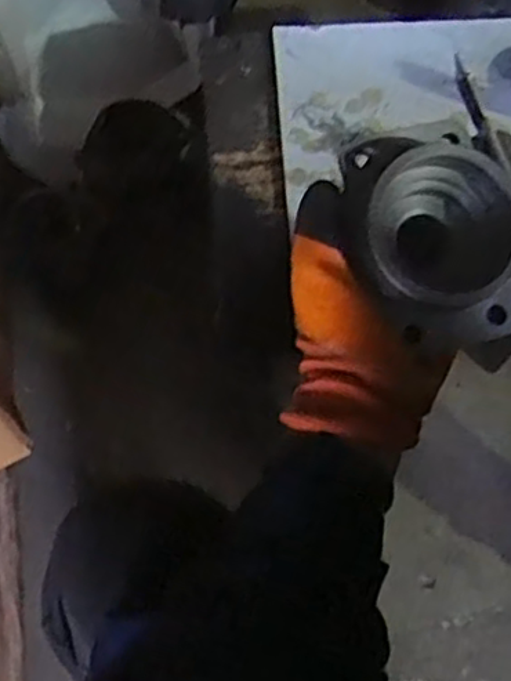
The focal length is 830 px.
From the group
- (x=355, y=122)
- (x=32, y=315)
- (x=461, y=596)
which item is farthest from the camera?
(x=32, y=315)

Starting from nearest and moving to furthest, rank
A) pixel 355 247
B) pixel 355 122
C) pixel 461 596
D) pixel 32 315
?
pixel 355 247 → pixel 355 122 → pixel 461 596 → pixel 32 315

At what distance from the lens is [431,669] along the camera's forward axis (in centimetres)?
85.9

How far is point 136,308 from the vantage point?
0.98 m

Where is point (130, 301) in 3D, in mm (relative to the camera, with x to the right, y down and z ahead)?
(-147, -45, 983)

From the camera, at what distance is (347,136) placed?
78.6cm

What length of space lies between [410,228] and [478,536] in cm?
56.9

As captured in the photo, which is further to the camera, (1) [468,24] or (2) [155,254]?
(2) [155,254]

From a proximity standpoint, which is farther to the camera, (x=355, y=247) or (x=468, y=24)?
(x=468, y=24)

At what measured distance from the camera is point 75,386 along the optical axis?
3.305ft

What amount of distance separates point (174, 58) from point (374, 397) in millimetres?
820

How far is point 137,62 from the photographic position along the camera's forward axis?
1.10m

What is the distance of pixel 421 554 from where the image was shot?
3.007 feet

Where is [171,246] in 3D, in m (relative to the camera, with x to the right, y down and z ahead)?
(-0.094, -0.105, 0.939)

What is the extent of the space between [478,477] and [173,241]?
438mm

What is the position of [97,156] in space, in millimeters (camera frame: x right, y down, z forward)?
(-182, -210, 965)

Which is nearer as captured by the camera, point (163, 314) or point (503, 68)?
point (503, 68)

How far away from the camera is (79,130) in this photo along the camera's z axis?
106.4 centimetres

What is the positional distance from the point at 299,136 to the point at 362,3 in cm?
69.1

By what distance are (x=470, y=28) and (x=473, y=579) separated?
0.58 metres

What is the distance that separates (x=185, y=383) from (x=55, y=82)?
0.42 m

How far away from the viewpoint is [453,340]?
45.5 centimetres

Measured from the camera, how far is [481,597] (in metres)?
0.90
